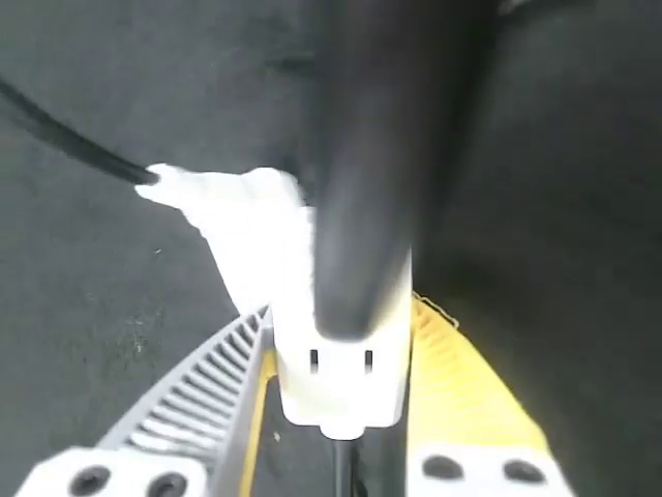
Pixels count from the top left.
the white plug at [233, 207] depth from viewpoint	127 mm
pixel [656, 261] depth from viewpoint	133 mm
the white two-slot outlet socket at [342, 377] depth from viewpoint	107 mm
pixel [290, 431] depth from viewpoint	165 mm
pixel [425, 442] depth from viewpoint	82 mm
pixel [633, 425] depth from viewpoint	136 mm
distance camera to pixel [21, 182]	192 mm
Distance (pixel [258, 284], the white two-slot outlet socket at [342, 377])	47 mm
